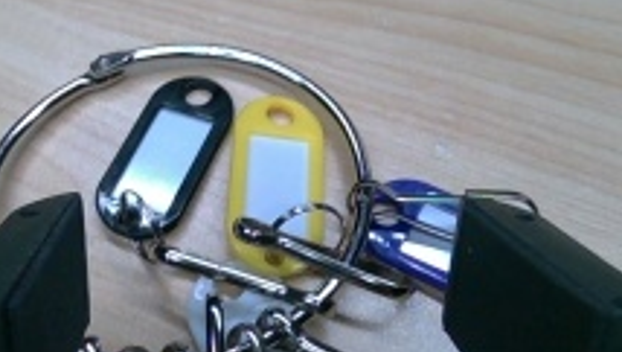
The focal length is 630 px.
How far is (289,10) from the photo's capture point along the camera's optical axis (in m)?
0.179

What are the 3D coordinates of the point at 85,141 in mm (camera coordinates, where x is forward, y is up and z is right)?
(151, 9, -56)

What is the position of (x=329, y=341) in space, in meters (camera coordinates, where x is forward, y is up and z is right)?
(0.131, -0.034, 0.004)

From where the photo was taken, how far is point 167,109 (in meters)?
0.154

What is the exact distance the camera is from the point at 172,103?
6.11 inches

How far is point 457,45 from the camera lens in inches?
6.98

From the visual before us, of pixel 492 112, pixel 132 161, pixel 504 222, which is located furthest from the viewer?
pixel 492 112

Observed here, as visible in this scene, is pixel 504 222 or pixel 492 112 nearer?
pixel 504 222

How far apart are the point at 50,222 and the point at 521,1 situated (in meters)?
0.149

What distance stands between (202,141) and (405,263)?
0.179ft

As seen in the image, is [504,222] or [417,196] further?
[417,196]

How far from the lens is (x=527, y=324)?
83 millimetres

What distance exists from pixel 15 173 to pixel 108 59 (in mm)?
37

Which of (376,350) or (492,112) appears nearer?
(376,350)

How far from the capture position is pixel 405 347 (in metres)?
0.133

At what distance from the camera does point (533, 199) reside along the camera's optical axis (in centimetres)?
15.5

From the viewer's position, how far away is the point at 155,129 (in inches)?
5.92

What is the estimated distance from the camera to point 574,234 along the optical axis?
15.1cm

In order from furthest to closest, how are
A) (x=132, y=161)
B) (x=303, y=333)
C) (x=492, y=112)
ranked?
1. (x=492, y=112)
2. (x=132, y=161)
3. (x=303, y=333)

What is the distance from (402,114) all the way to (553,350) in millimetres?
94

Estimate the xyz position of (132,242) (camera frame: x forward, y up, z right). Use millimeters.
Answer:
(137, -15, -40)

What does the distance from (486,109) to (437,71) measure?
0.63 inches

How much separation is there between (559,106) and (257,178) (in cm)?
8.0
